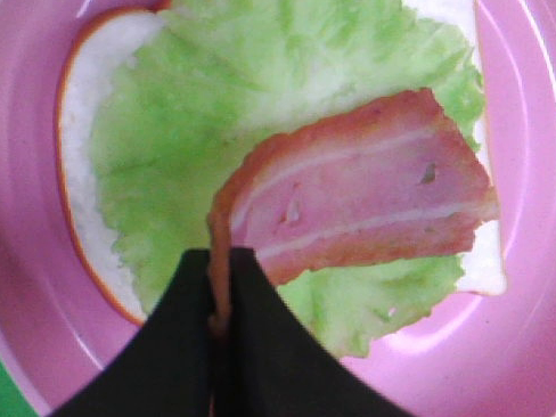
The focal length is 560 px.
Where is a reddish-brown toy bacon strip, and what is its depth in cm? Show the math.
Position in the image: (365, 188)
Edge pixels: (316, 124), (359, 265)
Size in the image = sqrt((359 - 316)^2 + (265 - 124)^2) = 147 px
Physical size ≈ 4.1 cm
Distance = focal length * physical size / size in the image = 560 * 4.1 / 147 = 15.6 cm
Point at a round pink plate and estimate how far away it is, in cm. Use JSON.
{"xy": [1, 120], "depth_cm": 14.7}
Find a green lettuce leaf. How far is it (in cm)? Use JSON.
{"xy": [228, 87], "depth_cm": 15.4}
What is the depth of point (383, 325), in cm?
16.8
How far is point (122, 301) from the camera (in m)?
0.153
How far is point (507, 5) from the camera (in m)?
0.188
